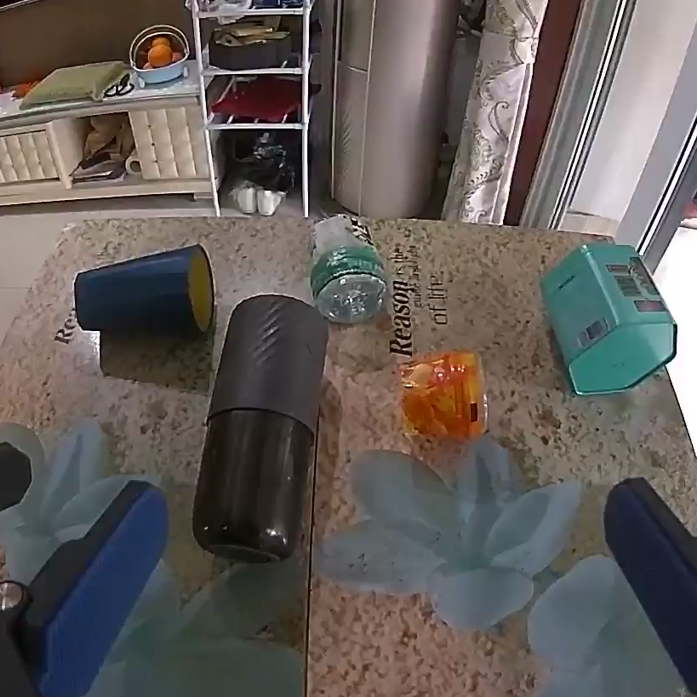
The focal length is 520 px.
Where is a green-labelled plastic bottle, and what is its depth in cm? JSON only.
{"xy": [349, 270], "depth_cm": 42.1}
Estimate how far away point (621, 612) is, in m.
0.314
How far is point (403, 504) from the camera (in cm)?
36.4
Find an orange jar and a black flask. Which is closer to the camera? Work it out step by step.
Orange jar: pixel (445, 394), depth ≈ 35.6 cm
Black flask: pixel (262, 428), depth ≈ 31.5 cm
Comparison: 31.5 < 35.6
Closer to the camera: black flask
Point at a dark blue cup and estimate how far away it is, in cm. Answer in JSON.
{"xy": [145, 289], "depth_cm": 39.3}
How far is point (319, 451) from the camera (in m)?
0.386
